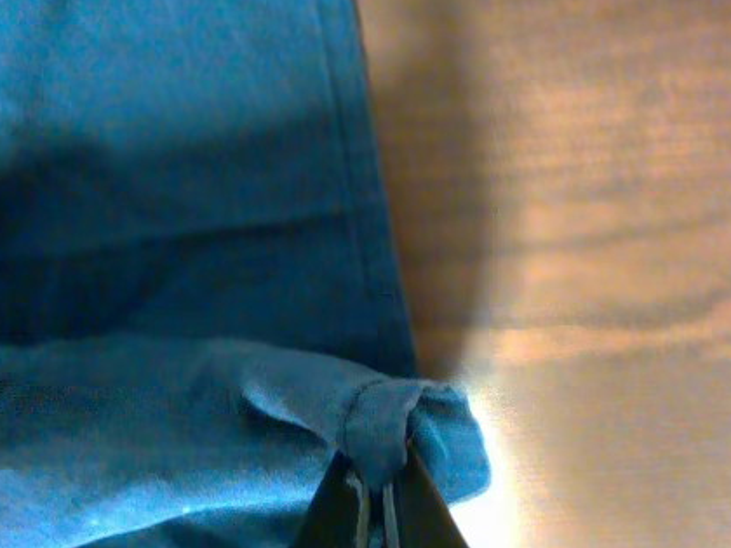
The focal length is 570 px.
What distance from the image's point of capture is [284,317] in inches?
8.50

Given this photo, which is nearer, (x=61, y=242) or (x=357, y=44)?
(x=357, y=44)

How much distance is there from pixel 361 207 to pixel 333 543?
15.4cm

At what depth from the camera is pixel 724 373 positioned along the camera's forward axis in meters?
0.22

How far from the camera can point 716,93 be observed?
0.629ft

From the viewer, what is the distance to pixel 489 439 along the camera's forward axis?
0.23 meters

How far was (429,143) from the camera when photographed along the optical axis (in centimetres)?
19.9

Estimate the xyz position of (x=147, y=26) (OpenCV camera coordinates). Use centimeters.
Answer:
(-7.3, -8.3, 19.0)

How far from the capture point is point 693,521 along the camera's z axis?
24.1cm

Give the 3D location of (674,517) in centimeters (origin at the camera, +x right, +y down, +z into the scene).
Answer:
(13.4, 10.6, 24.1)

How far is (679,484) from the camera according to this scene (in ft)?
0.78

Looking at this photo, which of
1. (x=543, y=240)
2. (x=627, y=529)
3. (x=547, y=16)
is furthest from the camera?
(x=627, y=529)

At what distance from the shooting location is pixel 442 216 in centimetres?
20.6

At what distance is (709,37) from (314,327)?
170mm

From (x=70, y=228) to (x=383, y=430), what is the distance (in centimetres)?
16.9

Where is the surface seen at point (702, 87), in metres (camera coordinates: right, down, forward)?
(0.115, -0.064, 0.191)

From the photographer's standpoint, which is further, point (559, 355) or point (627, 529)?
point (627, 529)

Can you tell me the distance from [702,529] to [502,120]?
0.652 ft

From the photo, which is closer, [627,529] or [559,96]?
[559,96]

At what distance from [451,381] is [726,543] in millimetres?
148

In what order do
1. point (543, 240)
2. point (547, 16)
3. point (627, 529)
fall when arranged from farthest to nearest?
point (627, 529) → point (543, 240) → point (547, 16)

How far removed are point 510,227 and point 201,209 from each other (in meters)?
0.11

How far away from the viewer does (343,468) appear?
0.08 m
